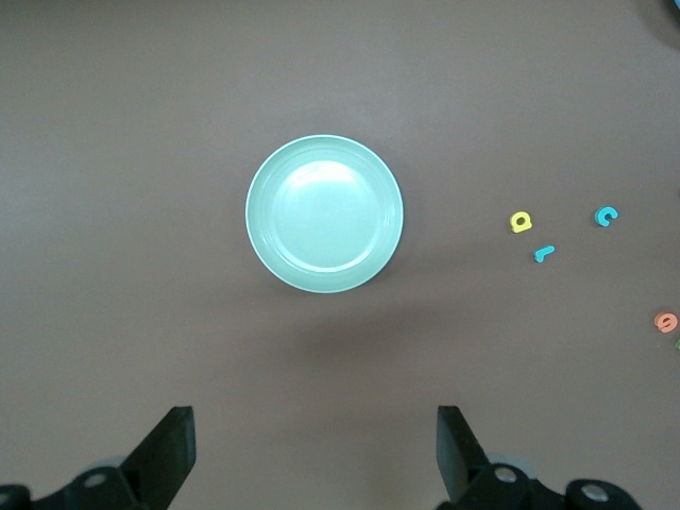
<question>What depth does the camera see the spot at 328,191 at?
A: 95.0 cm
B: 53.1 cm
C: 170.0 cm
D: 304.4 cm</question>
<answer>B</answer>
<question>Has the spot at 111,35 got more than 34 cm of space between it and the camera?
A: No
B: Yes</question>
<answer>B</answer>
<question>Out of the spot at 129,332 and the spot at 87,485, which one is the farther away?
A: the spot at 87,485
B: the spot at 129,332</question>
<answer>B</answer>
